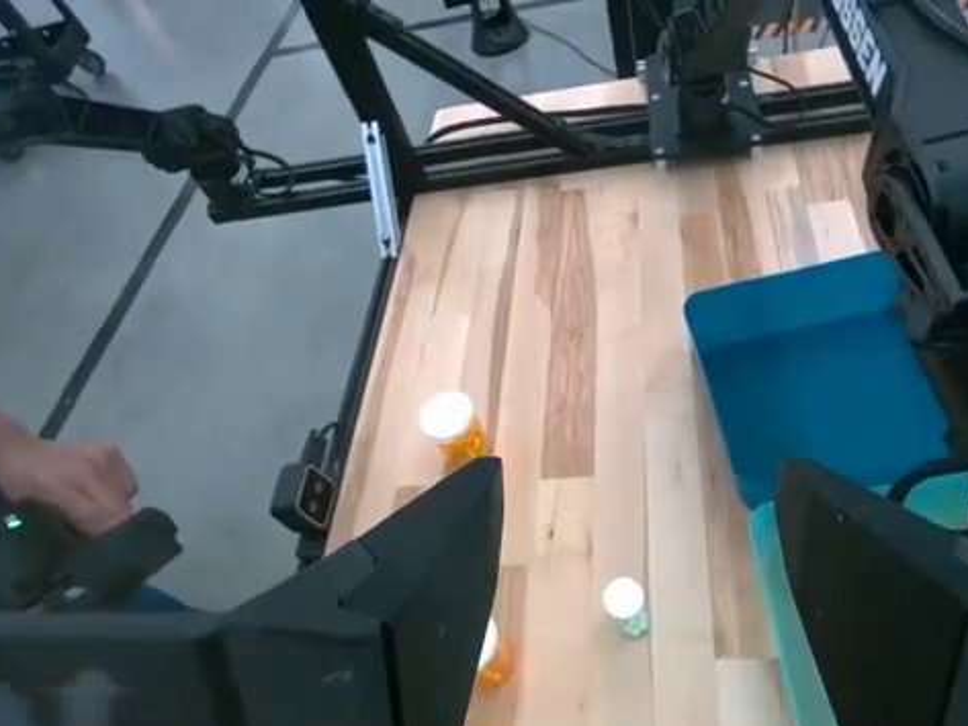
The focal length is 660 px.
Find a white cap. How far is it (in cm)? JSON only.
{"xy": [447, 416], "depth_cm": 54.6}
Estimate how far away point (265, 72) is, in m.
3.126
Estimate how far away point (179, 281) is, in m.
2.290
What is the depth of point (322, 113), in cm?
280.3
